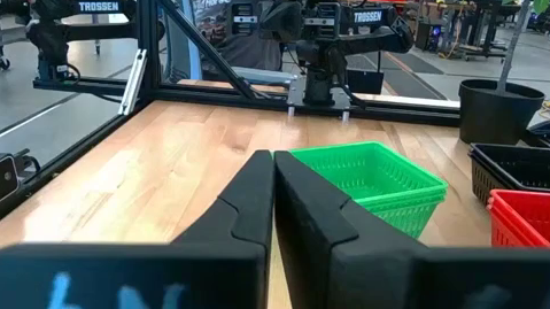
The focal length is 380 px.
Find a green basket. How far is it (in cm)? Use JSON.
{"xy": [390, 197], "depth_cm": 34.0}
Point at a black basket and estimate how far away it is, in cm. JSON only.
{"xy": [531, 170], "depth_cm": 47.1}
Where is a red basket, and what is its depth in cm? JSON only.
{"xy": [543, 213], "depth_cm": 34.8}
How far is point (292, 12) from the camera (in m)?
0.59
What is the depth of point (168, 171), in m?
0.51
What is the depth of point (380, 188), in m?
0.43
